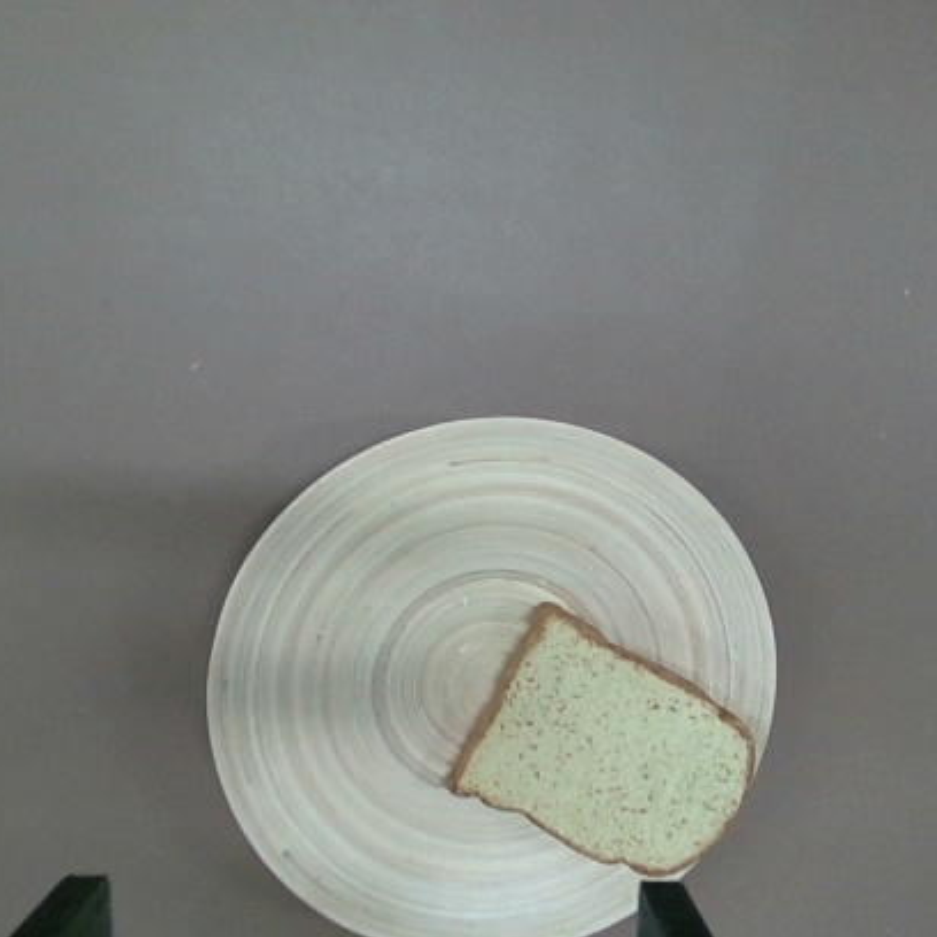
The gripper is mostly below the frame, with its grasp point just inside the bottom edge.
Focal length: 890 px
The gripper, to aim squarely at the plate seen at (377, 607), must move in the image up.
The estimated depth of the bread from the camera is 47.4 centimetres.
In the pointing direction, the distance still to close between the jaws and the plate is 30.8 centimetres.
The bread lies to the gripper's right.
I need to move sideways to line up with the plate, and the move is 2.0 centimetres left.
